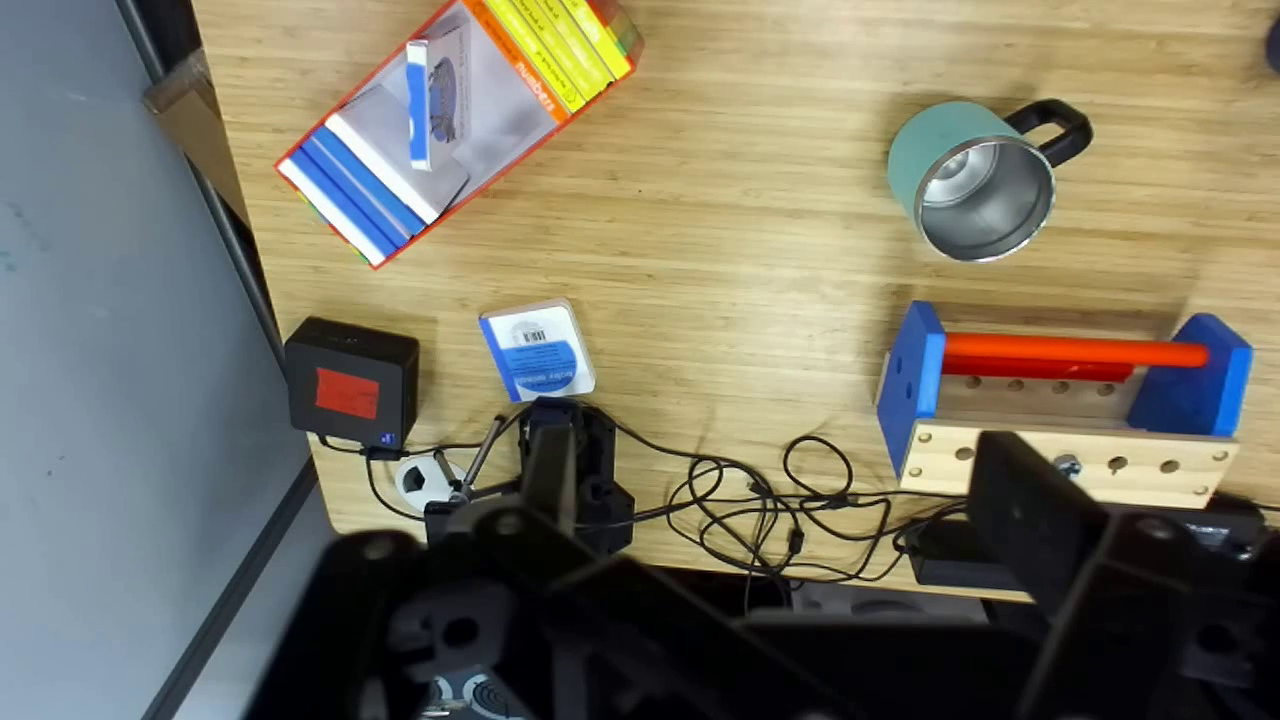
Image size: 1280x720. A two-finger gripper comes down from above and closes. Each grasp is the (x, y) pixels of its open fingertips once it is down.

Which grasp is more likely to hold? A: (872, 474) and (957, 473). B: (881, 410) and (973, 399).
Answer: B

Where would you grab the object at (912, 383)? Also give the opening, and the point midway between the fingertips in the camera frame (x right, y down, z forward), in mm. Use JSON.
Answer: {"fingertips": [[878, 431], [967, 432]], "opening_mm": 75, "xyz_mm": [248, 60, 645]}

